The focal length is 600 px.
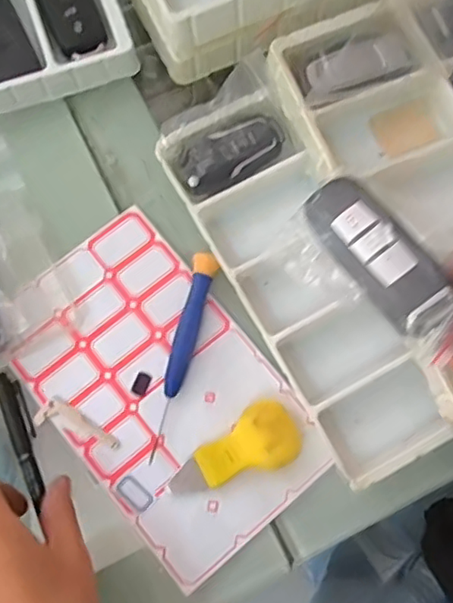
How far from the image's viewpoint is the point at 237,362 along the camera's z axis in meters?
0.362

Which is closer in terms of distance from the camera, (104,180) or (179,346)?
(179,346)

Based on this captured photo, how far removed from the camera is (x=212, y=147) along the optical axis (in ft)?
1.213

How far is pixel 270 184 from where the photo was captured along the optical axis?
37.8 cm

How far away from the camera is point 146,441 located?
348 millimetres

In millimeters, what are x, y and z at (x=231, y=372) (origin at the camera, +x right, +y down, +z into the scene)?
(3, 43, 360)

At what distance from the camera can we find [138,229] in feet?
1.241

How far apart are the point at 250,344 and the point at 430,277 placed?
14.8 centimetres

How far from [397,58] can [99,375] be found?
0.261 meters

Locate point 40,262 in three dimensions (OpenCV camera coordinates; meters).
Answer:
(-0.114, -0.024, 0.370)

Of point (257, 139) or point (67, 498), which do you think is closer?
point (67, 498)

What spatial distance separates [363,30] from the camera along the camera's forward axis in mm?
364

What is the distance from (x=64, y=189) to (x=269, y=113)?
13.9 centimetres

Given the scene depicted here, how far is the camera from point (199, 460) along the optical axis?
336 mm

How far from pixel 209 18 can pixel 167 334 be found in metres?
0.187

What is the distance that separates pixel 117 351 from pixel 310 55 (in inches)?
8.31

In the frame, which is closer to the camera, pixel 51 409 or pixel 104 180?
pixel 51 409

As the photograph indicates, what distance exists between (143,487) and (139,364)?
7.1 centimetres

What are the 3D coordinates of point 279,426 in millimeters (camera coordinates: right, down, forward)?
(30, 71, 338)

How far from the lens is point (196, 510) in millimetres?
338

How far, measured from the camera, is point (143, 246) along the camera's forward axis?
0.376 m
